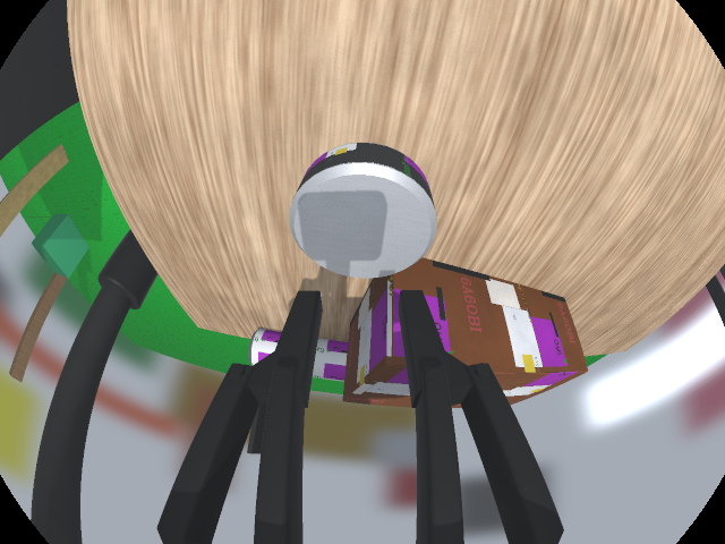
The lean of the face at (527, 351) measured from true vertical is 0°.
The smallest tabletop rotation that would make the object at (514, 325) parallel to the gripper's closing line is 15°.
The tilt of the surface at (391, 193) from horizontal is 0°.
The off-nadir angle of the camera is 50°.
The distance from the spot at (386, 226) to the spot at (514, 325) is 14.1 centimetres.
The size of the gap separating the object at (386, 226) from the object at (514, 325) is 0.5 centimetres.
